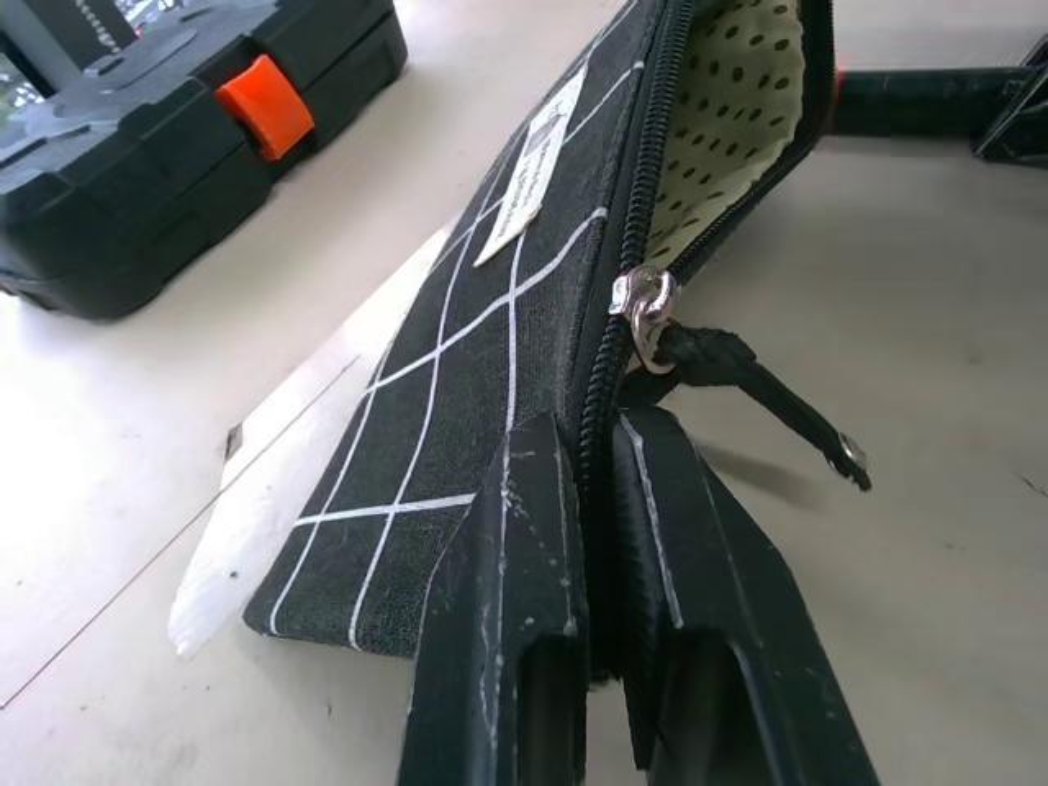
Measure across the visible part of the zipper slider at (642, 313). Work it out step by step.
True size: about 1.3 cm
Endpoints: (640, 360), (645, 265)
Size in the image = sqrt((645 - 640)^2 + (360 - 265)^2) = 95 px
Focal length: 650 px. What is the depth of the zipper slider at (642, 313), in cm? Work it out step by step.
Depth = focal length * true size / size in the image = 650 * 1.3 / 95 = 8.9 cm
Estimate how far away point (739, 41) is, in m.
0.137
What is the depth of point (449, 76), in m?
0.342
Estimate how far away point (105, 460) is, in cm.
22.1
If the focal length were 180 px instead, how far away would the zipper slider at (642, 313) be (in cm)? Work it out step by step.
Depth = focal length * true size / size in the image = 180 * 1.3 / 95 = 2.5 cm
